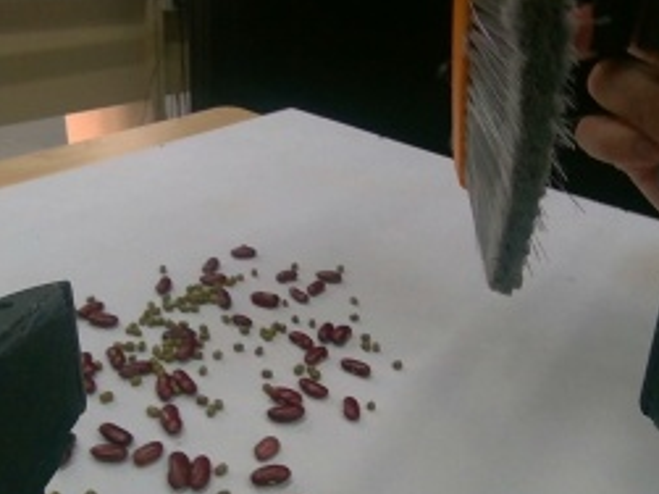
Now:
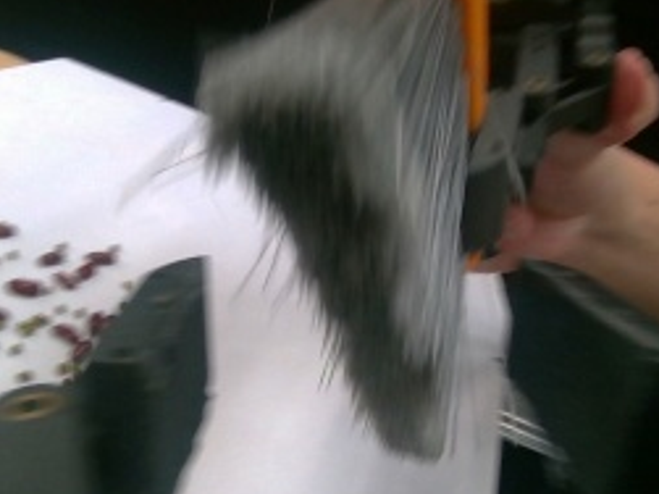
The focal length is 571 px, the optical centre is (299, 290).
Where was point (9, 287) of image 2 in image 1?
[252, 299]
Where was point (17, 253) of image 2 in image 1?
[256, 271]
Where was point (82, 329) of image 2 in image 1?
[314, 337]
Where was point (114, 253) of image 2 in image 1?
[340, 272]
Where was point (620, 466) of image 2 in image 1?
on the gripper
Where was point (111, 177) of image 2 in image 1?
[334, 206]
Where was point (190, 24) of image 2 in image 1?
[400, 68]
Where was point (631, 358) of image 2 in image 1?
on the gripper
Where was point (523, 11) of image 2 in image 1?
out of view
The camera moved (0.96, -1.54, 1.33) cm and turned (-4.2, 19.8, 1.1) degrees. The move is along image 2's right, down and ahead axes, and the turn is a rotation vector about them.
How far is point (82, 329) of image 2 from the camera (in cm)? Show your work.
Match in image 1: (314, 337)
Lens distortion: small
Without the rotation = (314, 337) rotated by (4.2, -19.8, -1.1) degrees = (111, 298)
Shift in y = 298 − 329 = -31 px
Pixels from centre = 298 − 290 = 8 px
Depth = (focal length × move down − pixels from centre × move ahead) ÷ shift = (571 × (-1.54) − 8 × 1.33) ÷ (-31) = (-879.34 − 10.64) ÷ (-31) = -889.98 ÷ (-31) = 28.7 cm
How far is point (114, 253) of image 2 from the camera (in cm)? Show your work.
Match in image 1: (340, 272)
Lens distortion: small
Without the rotation = (340, 272) rotated by (4.2, -19.8, -1.1) degrees = (137, 229)
Shift in y = 229 − 253 = -24 px
Pixels from centre = 229 − 290 = -61 px
Depth = (focal length × move down − pixels from centre × move ahead) ÷ shift = (571 × (-1.54) − (-61) × 1.33) ÷ (-24) = (-879.34 − (-81.13)) ÷ (-24) = -798.21 ÷ (-24) = 33.3 cm
